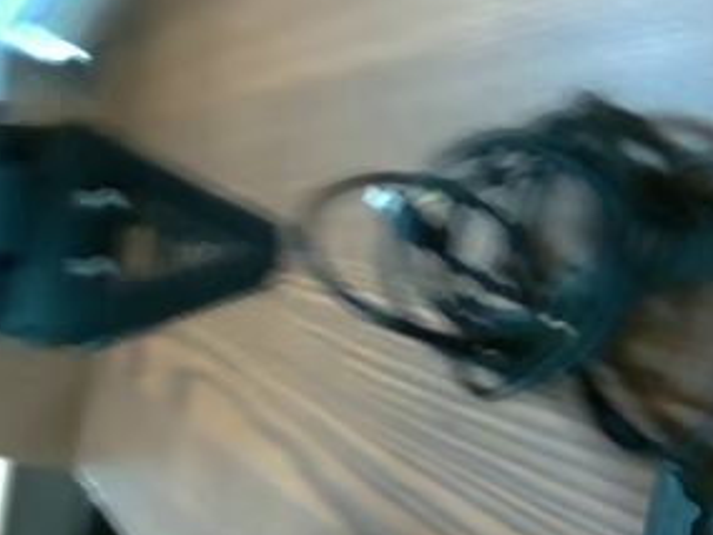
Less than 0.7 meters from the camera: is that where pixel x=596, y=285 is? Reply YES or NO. YES
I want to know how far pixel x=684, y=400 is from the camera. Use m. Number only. 0.294
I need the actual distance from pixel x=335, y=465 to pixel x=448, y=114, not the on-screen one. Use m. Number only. 0.208
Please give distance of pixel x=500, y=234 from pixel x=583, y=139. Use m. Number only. 0.070
